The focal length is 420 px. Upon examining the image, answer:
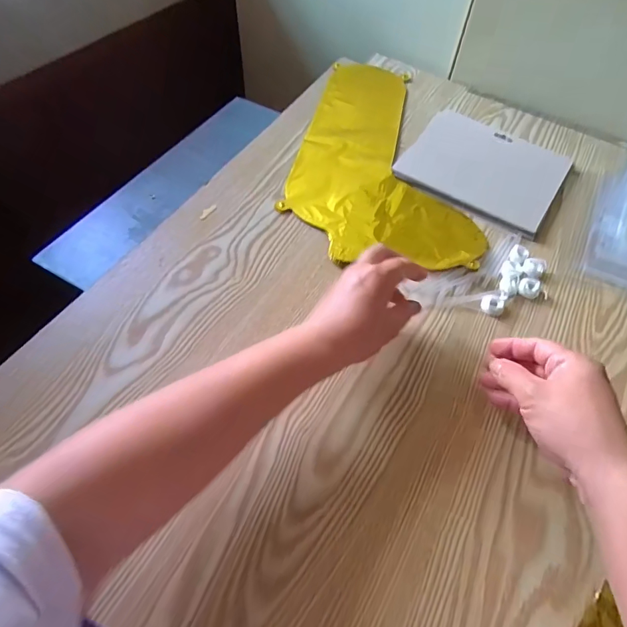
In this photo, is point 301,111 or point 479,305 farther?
point 301,111

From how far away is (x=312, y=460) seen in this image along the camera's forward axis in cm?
35.7

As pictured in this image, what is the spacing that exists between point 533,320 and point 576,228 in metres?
0.172

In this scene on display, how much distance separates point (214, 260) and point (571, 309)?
39.3 cm

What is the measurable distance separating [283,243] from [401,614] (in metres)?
0.365

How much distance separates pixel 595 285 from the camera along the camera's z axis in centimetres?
48.1

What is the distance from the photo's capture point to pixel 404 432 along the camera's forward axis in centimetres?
37.4

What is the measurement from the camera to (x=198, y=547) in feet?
1.044

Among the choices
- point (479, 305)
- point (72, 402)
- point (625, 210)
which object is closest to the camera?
point (72, 402)

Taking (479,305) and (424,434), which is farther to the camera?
(479,305)

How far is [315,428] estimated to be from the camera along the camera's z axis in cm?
37.2

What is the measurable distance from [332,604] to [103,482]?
186mm

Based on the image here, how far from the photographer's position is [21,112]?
771 mm

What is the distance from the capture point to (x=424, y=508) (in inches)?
13.37

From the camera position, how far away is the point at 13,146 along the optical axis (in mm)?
794

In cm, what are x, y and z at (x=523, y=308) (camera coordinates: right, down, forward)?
(22.5, -0.5, 45.5)

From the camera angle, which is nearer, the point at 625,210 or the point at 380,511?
the point at 380,511

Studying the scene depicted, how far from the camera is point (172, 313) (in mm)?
434

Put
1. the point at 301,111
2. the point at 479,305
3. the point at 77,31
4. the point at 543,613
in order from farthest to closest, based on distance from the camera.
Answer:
the point at 77,31 > the point at 301,111 > the point at 479,305 > the point at 543,613

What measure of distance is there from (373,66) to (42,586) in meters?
0.769

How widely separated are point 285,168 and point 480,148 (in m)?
0.278

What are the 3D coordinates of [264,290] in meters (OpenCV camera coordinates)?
(-0.052, -0.025, 0.454)

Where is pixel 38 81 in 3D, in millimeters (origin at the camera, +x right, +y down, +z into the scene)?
(-500, -422, 772)
